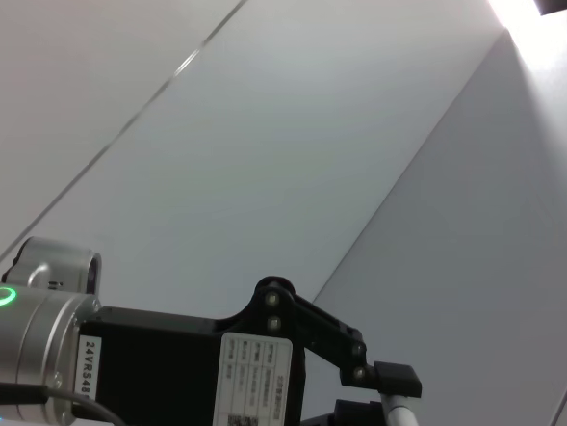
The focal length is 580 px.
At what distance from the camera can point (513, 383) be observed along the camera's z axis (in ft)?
1.876

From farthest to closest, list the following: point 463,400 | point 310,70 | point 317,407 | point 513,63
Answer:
1. point 513,63
2. point 310,70
3. point 317,407
4. point 463,400

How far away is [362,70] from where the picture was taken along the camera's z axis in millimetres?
903

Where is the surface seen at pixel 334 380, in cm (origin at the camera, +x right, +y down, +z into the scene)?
(6.4, 20.9, 73.2)

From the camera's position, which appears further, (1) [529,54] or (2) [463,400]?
(1) [529,54]

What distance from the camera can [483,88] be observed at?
98.9cm

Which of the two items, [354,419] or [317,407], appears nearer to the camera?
[354,419]

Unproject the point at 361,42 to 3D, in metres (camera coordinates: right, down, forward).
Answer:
(0.120, -0.261, 0.900)

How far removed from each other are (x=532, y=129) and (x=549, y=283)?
11.30 inches

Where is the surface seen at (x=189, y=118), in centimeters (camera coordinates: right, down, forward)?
(-12.0, -12.1, 74.2)

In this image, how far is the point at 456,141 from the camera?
3.043 feet

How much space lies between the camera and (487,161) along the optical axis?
2.757ft

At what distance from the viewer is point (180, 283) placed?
2.431ft

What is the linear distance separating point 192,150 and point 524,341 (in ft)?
1.452

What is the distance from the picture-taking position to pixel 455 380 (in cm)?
61.6

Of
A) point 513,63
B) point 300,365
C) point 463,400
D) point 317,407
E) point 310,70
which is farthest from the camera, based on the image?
point 513,63

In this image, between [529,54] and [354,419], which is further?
[529,54]

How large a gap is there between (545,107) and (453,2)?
0.917 feet

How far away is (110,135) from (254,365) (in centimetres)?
52.6

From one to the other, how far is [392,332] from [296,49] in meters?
0.412

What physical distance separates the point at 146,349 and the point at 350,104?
2.368ft

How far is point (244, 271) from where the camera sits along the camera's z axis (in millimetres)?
795

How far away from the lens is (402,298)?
0.756 metres
